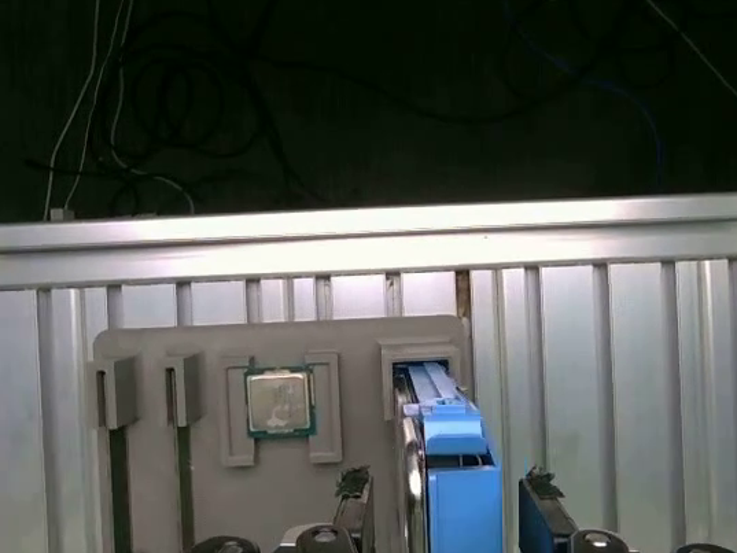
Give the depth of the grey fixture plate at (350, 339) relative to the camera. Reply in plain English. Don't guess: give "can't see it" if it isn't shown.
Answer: Seen from the camera, the grey fixture plate at (350, 339) lies at a depth of 0.304 m.
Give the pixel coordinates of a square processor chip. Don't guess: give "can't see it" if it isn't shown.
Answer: (279, 402)
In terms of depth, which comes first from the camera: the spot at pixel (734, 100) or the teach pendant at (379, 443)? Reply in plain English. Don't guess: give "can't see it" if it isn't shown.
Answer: can't see it
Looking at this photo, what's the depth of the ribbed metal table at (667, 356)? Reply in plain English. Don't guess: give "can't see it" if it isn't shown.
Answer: From where the picture was taken, the ribbed metal table at (667, 356) is about 0.306 m away.
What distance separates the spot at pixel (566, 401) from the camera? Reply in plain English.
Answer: The estimated depth of the spot at pixel (566, 401) from the camera is 0.308 m.
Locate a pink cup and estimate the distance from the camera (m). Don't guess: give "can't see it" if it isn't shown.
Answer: can't see it
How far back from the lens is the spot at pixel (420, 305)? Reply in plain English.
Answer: Seen from the camera, the spot at pixel (420, 305) lies at a depth of 0.310 m.
